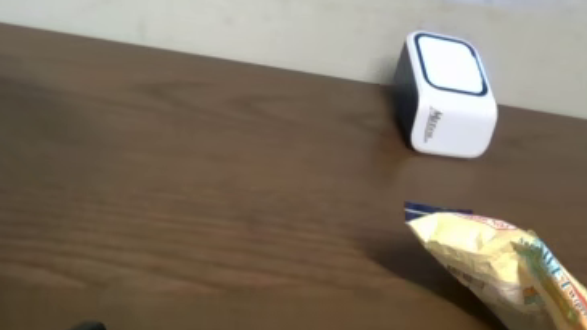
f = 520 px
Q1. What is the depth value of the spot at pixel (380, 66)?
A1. About 62.5 cm

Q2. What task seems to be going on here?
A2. Possibly picking up or moving tabletop items

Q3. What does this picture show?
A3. A white rounded device with a dark-edged panel stands on a brown wood-grain surface near a pale wall, with a crinkled yellowish packet at the lower right.

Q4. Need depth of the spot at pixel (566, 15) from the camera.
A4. About 60.4 cm

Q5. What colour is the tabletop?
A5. The tabletop is dark brown.

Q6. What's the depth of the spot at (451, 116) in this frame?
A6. About 49.0 cm

